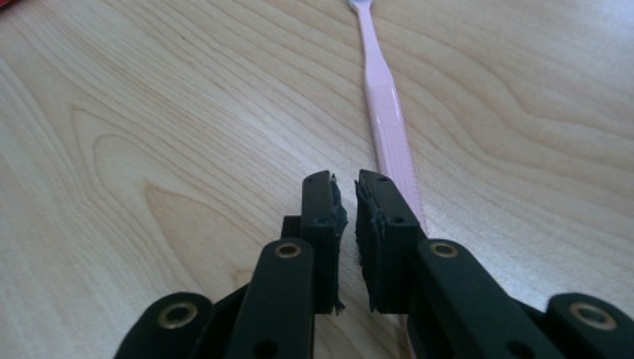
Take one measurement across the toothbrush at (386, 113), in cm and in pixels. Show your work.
Physical size ≈ 1.3 cm
Opposite edges: (370, 117), (401, 111)
Size in the image = sqrt((401 - 370)^2 + (117 - 111)^2) = 32 px
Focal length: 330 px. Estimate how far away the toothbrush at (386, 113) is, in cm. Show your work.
Distance = focal length * physical size / size in the image = 330 * 1.3 / 32 = 13.4 cm
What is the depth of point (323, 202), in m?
0.082
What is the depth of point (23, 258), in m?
0.136
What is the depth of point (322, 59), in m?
0.155
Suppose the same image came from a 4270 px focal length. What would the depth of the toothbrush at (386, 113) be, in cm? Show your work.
Distance = focal length * physical size / size in the image = 4270 * 1.3 / 32 = 173.5 cm
